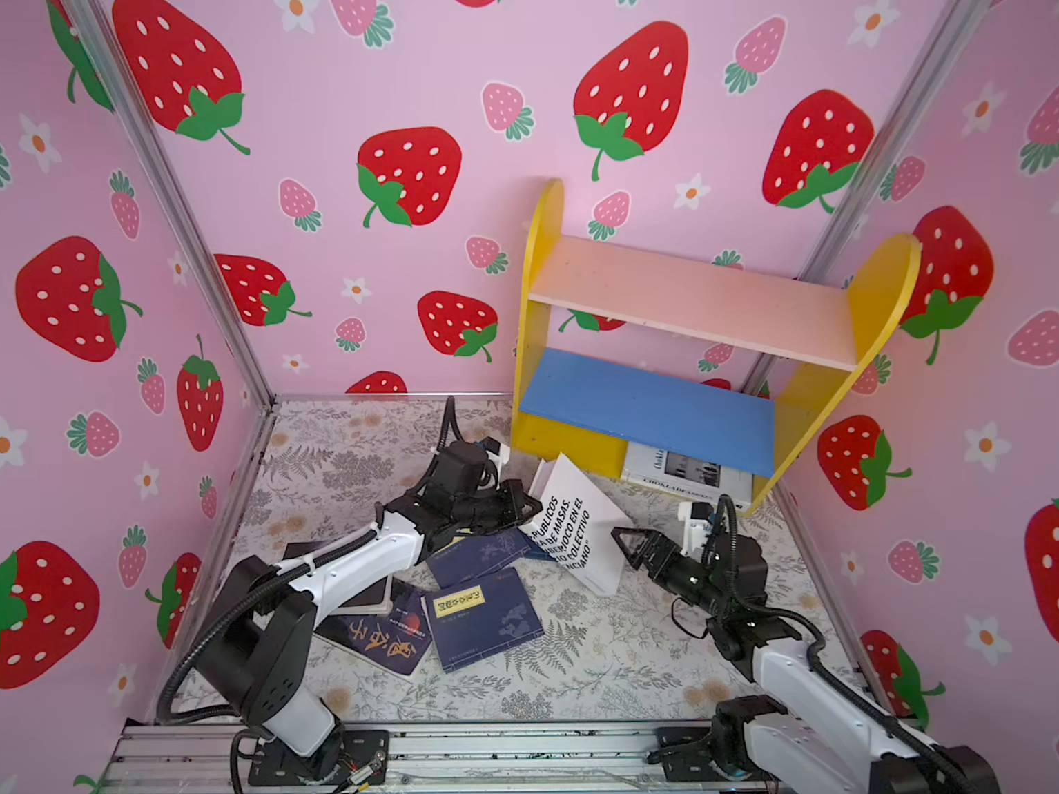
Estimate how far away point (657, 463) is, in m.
1.056
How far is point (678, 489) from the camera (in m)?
1.033
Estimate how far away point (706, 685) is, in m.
0.822
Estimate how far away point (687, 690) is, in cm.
82.0
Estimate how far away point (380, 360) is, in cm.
119.9
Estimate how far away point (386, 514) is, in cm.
61.8
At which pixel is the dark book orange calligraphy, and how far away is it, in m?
(402, 638), 0.857 m
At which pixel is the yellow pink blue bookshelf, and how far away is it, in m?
(580, 407), 1.038 m
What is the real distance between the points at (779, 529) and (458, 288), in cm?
82.0
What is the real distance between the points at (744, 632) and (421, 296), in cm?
84.7
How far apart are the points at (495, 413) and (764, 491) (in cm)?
59.0
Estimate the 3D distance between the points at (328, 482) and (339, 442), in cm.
11.0
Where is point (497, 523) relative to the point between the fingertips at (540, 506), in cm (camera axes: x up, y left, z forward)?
-1.5, 7.3, -8.0
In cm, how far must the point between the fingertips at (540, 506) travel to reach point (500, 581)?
18.6
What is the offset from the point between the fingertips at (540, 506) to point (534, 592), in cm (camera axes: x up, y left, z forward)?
-16.8, -0.1, 9.2
